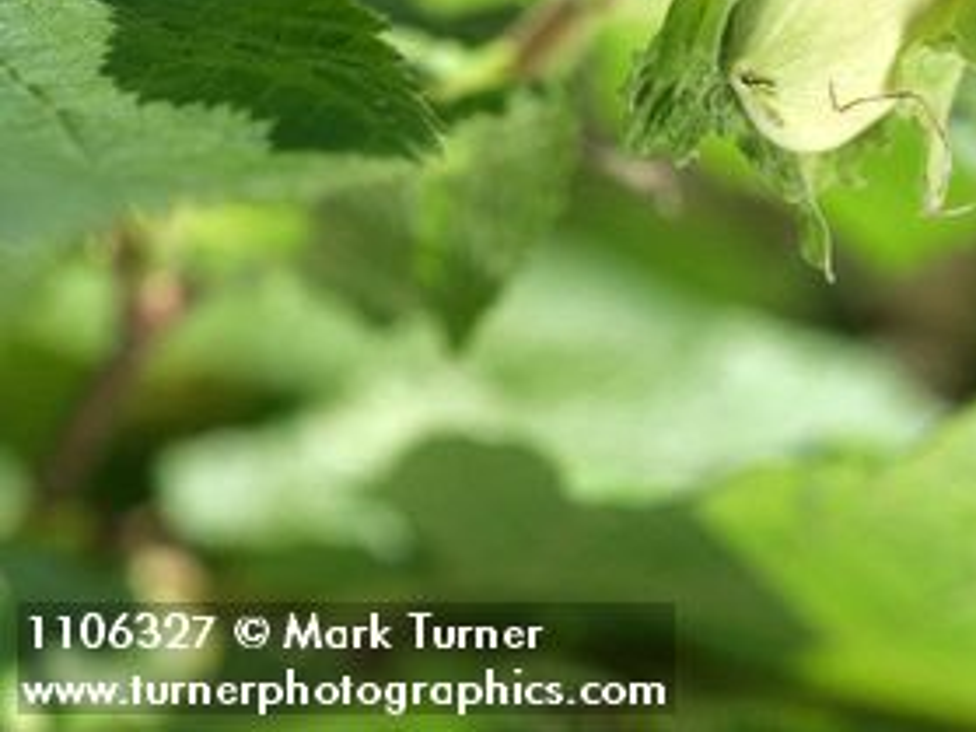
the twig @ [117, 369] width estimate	3 millimeters
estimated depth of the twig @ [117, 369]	343 millimeters
